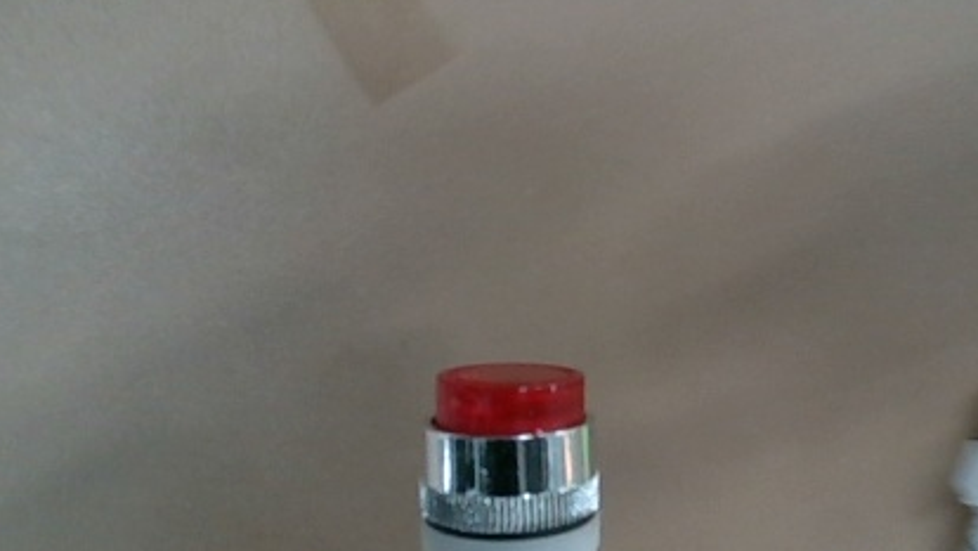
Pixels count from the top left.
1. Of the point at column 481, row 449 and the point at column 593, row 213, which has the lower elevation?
point at column 593, row 213
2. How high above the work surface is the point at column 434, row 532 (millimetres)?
95
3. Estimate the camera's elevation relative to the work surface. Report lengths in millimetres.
222
